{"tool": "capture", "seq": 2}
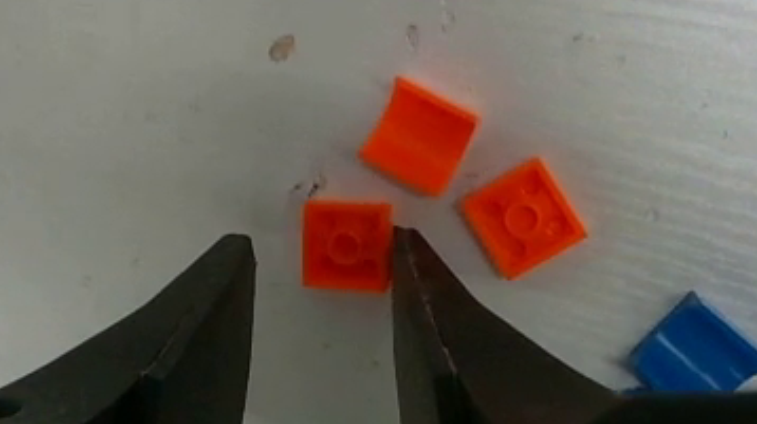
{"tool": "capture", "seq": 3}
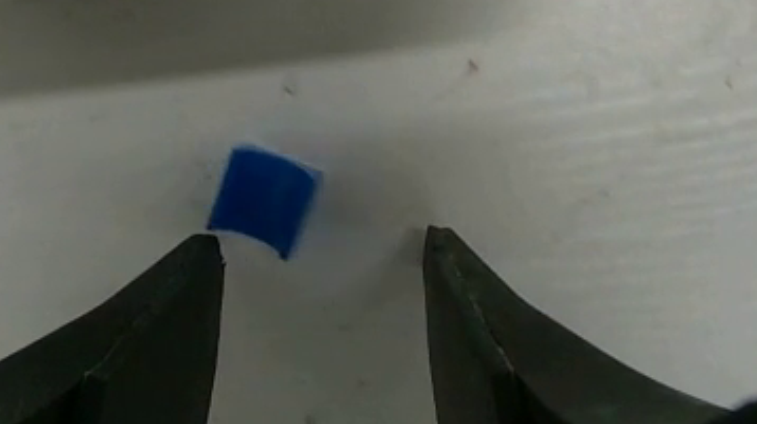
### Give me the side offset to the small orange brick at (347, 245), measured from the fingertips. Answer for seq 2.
0.5 centimeters right

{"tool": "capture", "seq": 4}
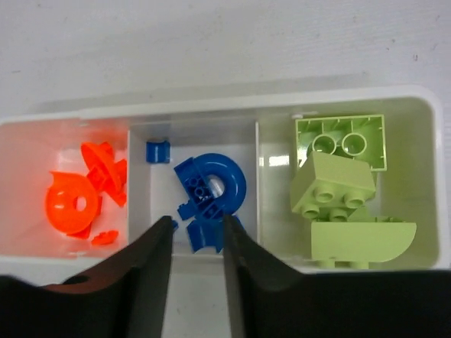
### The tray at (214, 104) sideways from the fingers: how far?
0.9 centimeters right

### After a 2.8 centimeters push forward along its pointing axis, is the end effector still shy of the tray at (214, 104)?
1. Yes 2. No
1

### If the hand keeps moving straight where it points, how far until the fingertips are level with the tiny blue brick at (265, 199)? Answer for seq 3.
1.0 centimeters

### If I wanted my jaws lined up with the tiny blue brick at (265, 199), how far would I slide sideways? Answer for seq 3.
1.0 centimeters left

